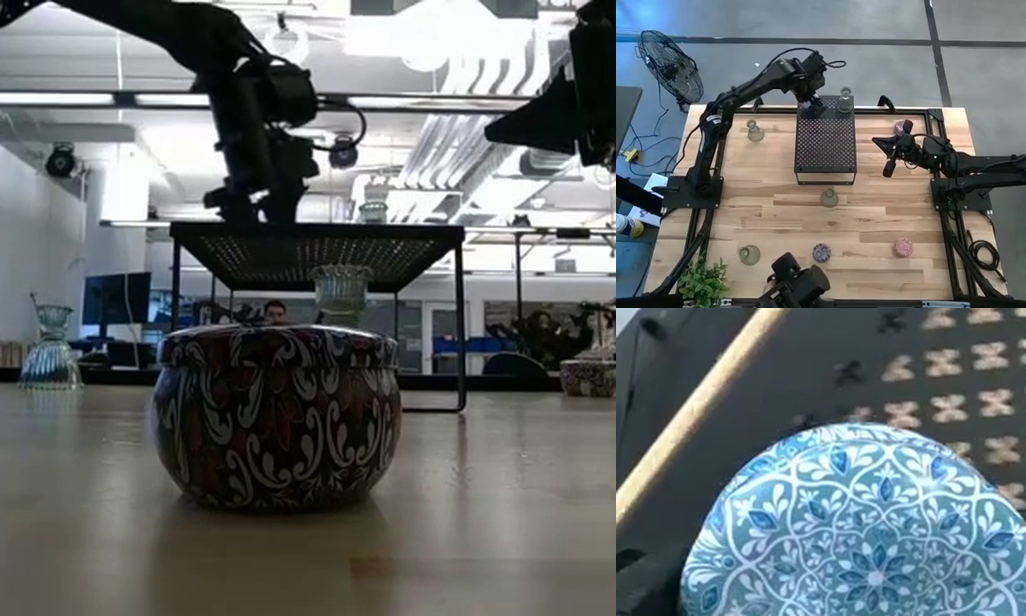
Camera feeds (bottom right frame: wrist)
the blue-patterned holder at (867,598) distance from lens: 3.2in
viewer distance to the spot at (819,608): 3.2in
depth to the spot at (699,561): 3.3in
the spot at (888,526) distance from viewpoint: 3.2in
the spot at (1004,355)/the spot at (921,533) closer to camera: the spot at (921,533)
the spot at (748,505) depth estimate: 3.3in
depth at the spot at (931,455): 3.3in
